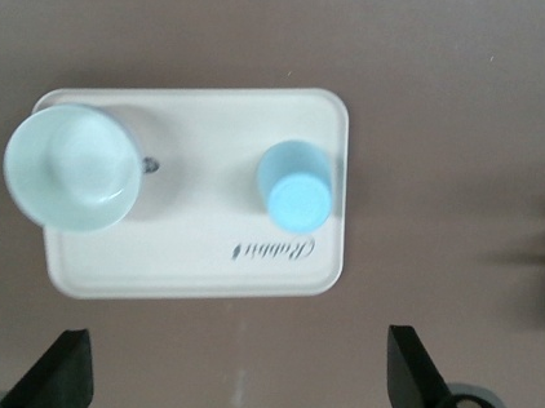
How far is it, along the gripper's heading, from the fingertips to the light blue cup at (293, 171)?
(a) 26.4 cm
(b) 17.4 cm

a

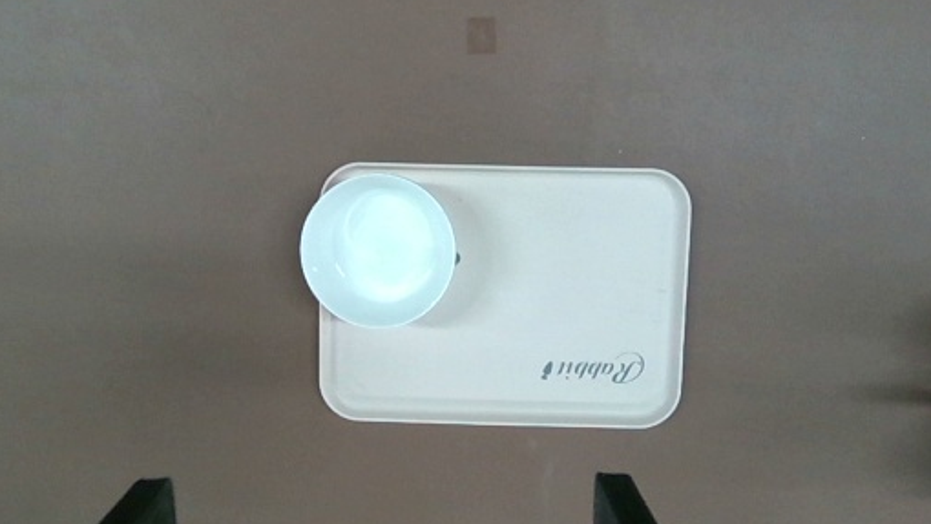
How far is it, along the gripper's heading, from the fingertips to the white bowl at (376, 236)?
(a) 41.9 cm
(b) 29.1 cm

a

